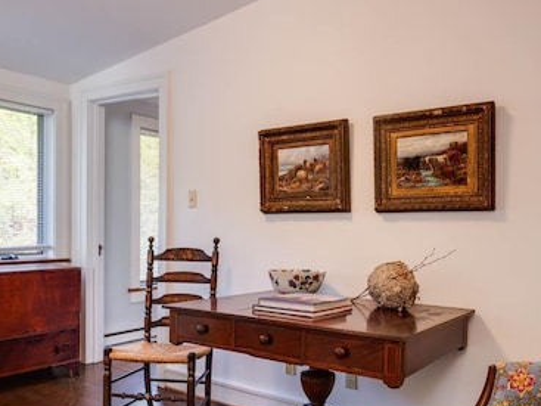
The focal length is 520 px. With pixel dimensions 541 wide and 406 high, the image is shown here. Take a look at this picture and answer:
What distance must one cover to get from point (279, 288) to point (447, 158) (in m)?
1.00

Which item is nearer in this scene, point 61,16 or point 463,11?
point 463,11

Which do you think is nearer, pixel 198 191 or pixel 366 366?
pixel 366 366

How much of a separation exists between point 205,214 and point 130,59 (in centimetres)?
129

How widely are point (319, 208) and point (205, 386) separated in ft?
4.01

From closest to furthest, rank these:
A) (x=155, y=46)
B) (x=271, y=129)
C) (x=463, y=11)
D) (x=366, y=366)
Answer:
(x=366, y=366) < (x=463, y=11) < (x=271, y=129) < (x=155, y=46)

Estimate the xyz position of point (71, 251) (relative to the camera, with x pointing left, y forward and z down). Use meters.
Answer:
(1.51, 4.10, 0.38)

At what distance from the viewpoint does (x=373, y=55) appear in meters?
2.57

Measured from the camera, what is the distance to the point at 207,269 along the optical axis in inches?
129

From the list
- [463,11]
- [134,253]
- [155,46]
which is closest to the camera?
[463,11]

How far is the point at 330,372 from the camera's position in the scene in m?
2.22

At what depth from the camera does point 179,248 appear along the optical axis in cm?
315

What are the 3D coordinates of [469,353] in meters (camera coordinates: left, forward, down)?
(-0.88, 2.24, 0.66)

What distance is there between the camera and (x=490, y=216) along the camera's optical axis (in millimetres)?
2200

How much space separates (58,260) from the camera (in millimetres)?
4031

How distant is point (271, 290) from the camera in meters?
2.91

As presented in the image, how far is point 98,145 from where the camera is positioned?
4048 mm

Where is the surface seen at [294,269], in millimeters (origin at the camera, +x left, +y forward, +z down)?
(-127, 2741, 350)

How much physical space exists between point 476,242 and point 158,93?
229cm

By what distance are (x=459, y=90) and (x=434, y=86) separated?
12 centimetres

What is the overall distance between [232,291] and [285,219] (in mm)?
574

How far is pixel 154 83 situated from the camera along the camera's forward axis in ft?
11.7

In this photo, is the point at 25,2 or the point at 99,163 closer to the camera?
the point at 25,2
